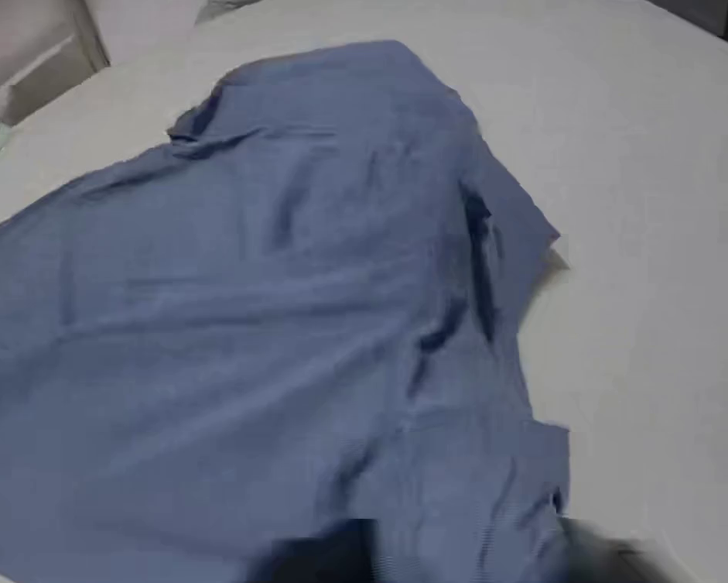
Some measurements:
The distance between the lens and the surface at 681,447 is 9.9 centimetres.
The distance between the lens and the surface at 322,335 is 16.0 centimetres.
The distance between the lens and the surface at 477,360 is 13.7 centimetres.
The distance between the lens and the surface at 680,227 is 15.6 centimetres.
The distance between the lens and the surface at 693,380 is 11.1 centimetres.
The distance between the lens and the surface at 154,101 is 51.2 centimetres.
